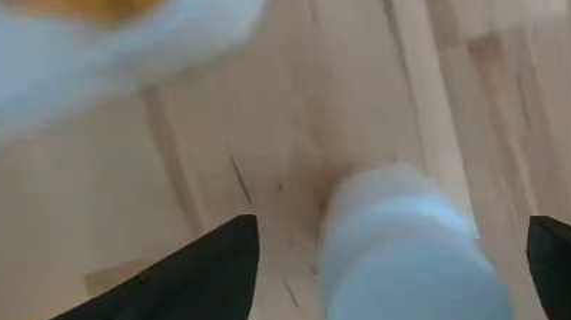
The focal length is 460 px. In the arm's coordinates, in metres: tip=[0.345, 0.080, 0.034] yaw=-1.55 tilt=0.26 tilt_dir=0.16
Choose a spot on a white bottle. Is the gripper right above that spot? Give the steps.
White bottle: at (414, 290)
Where the gripper would land: (399, 232)
Error right in the image ≈ 0.001 m
Error up in the image ≈ -0.002 m
Image right, in the arm's axes = (cos(yaw), sin(yaw)) = (cos(-1.55), sin(-1.55)) = (0.021, -1.000)
Image up, in the arm's axes = (-sin(yaw), cos(yaw)) = (1.000, 0.021)
Move = error right × image right + error up × image up = 0.001 × (0.021, -1.000) + (-0.002) × (1.000, 0.021) = (-0.002, -0.001) m
New position = tip + move = (0.345, 0.080) + (-0.002, -0.001) = (0.343, 0.079) m
Length of the move = √((-0.002)² + (-0.001)²) = 0.002 m
Lined up (within 0.02 m)? 0.002 < 0.02, so yes
